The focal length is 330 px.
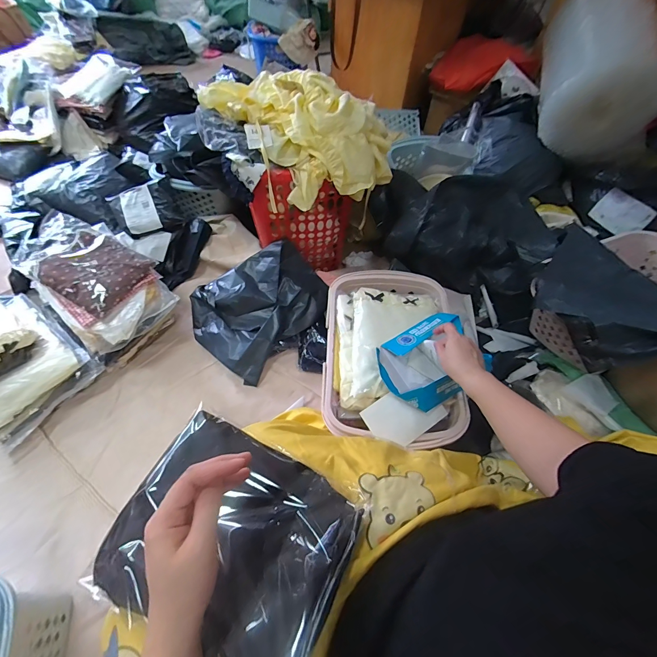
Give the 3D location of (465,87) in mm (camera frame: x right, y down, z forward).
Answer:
(567, -999, 1347)

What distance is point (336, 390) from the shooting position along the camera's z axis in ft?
2.32

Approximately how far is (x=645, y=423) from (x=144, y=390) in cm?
127.5

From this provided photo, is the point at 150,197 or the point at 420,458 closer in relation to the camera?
the point at 420,458

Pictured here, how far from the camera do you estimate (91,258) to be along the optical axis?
2.877 ft

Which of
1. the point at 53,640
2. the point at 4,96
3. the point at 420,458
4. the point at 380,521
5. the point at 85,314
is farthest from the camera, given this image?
the point at 4,96

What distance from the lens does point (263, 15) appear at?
4.957 ft

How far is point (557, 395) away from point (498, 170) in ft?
2.53

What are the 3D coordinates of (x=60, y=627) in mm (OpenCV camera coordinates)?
(-492, 549, 597)

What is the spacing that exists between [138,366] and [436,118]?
1.61 meters

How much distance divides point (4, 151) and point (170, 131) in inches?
34.09

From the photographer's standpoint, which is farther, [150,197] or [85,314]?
[150,197]

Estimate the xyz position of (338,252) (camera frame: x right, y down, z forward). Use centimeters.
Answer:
(3.4, -26.0, 111.7)

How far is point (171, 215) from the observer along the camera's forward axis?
1076 mm

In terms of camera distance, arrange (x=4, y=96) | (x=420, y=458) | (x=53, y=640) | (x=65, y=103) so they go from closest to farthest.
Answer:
1. (x=420, y=458)
2. (x=53, y=640)
3. (x=65, y=103)
4. (x=4, y=96)

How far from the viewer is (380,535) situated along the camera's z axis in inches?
14.75

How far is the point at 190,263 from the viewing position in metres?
1.12

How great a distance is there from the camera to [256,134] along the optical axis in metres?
0.77

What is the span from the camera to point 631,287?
0.72 metres

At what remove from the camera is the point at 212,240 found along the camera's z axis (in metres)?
1.14

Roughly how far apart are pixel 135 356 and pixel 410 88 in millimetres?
1581

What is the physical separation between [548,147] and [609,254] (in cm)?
50.3

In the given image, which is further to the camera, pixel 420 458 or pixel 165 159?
pixel 165 159
